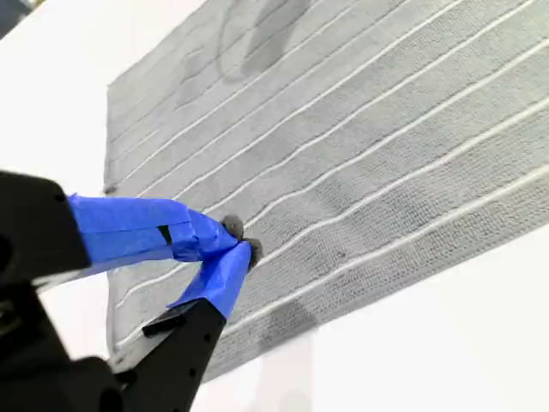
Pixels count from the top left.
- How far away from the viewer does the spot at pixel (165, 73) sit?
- Along the camera's viewing axis, the spot at pixel (165, 73) is 11.6 inches out.
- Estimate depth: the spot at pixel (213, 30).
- From the viewpoint of this photo, the spot at pixel (213, 30) is 11.1 inches away.
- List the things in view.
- Striped grey cloth, gripper with blue-covered fingers, white surface
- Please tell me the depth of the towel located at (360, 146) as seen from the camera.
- In camera coordinates, the towel located at (360, 146) has a depth of 7.2 inches.
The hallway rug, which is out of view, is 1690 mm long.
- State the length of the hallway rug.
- The hallway rug is 1690 mm long.
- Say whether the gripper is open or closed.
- Closed or nearly closed
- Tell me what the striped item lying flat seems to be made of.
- It seems to be made of a soft woven fabric.
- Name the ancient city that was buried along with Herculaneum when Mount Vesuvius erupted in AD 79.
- Pompeii
